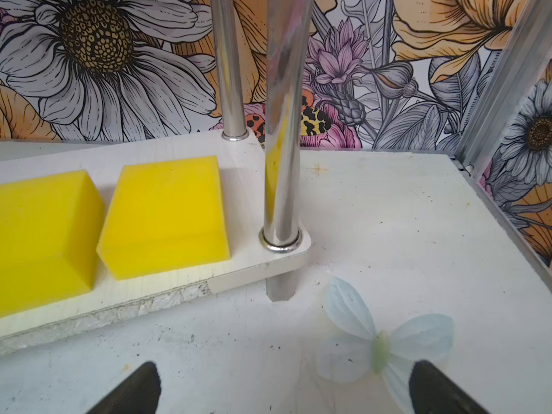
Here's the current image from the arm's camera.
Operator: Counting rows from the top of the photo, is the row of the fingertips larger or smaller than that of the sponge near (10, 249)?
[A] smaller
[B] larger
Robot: B
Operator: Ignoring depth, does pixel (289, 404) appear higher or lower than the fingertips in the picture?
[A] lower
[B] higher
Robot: A
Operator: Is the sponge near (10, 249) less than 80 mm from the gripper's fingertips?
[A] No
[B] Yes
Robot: A
